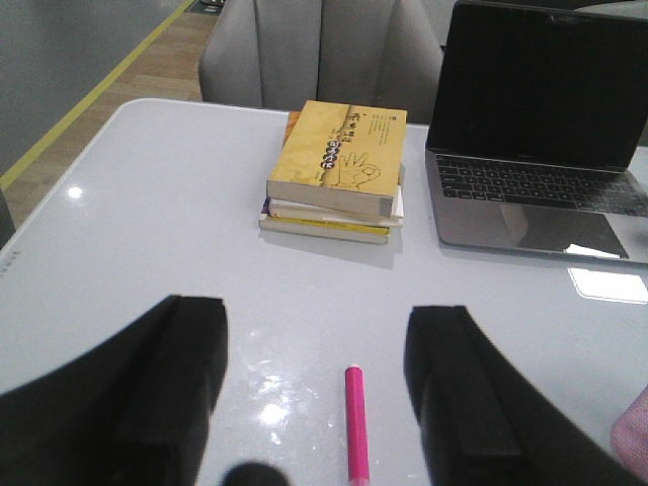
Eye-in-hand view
Operator: Camera-wise, the spot at (95, 140) or the spot at (345, 220), which is closer?
Robot: the spot at (345, 220)
Operator: Can you tell me which is farther away, the spot at (487, 215) or the spot at (286, 103)?
Robot: the spot at (286, 103)
Operator: What's the distance to the spot at (398, 85) from the camera position in centimetres? Write numbers in words.
Robot: one hundred one centimetres
Operator: how far away is the spot at (288, 323) from the camera in this shot
Report lengths in centimetres. Write numbers in words.
Robot: forty-eight centimetres
Operator: In three-dimensional space, how far apart are the spot at (487, 215) and the spot at (240, 257) in centimetres? Write numbers in words.
Robot: thirty-one centimetres
